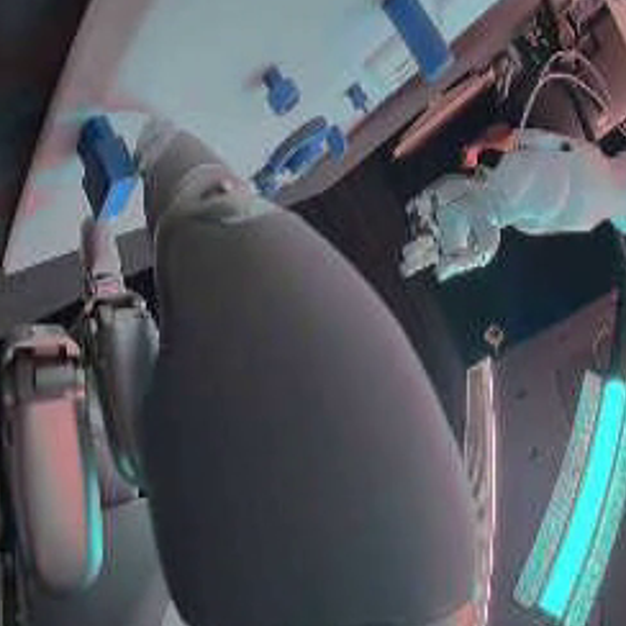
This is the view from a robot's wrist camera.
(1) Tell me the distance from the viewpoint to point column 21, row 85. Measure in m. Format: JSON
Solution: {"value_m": 0.067}
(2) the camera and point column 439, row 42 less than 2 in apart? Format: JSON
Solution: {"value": false}
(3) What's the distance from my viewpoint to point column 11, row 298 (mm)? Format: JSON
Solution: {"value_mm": 168}
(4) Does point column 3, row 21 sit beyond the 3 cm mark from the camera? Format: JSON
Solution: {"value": true}
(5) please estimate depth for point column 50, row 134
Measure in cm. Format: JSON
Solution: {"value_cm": 8.3}
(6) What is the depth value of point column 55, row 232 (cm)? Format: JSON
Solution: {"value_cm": 13.7}
